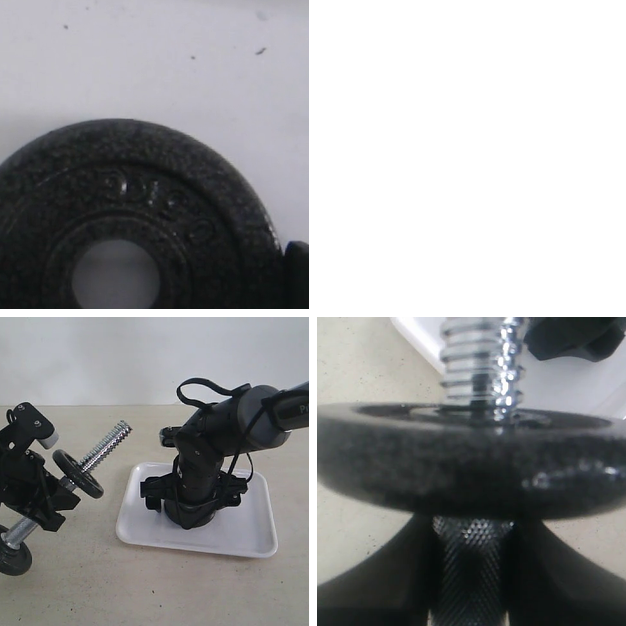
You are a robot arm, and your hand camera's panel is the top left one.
Question: Left/right offset of the white tray located at (88,52) with respect to the end effector? [centimeters]
Answer: left by 0.6 cm

Question: How far off is the black plate located at (115,266) from the hand's fingertips? [centimeters]
Answer: 0.6 cm

Question: What's the approach distance from the fingertips to the white tray located at (88,52)? [centimeters]
Answer: 2.6 cm

